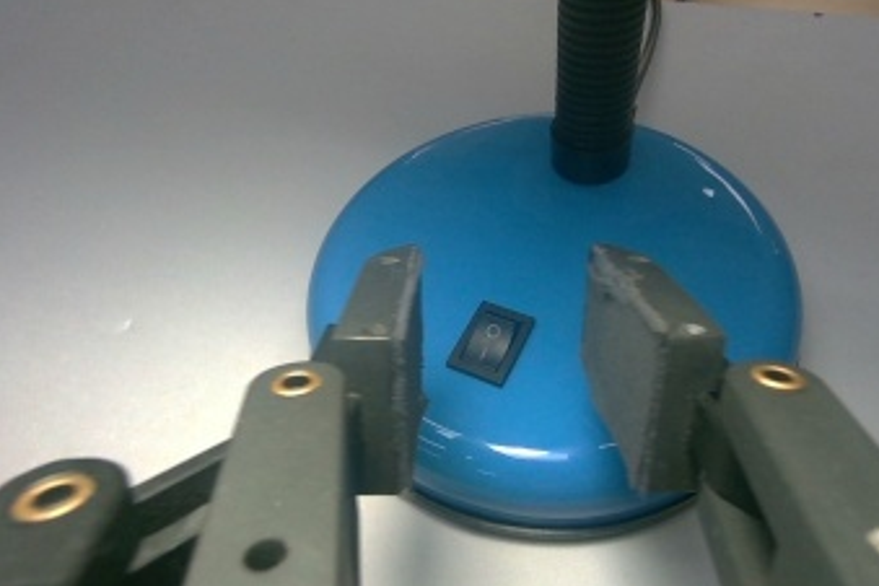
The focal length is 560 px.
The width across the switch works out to 0.015 meters.
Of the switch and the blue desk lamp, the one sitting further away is the blue desk lamp.
